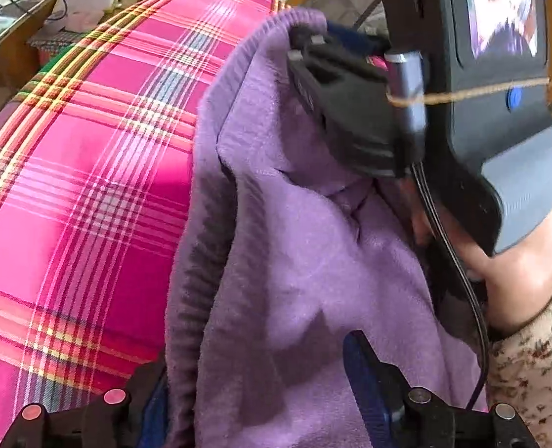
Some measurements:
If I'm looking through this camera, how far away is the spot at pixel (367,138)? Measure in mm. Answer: about 96 mm
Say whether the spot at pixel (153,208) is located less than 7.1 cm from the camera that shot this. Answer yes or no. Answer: no
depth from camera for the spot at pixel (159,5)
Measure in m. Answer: about 0.244 m
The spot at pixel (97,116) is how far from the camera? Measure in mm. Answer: about 154 mm
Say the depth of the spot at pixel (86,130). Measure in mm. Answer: about 147 mm
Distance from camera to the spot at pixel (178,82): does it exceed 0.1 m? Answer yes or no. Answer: yes
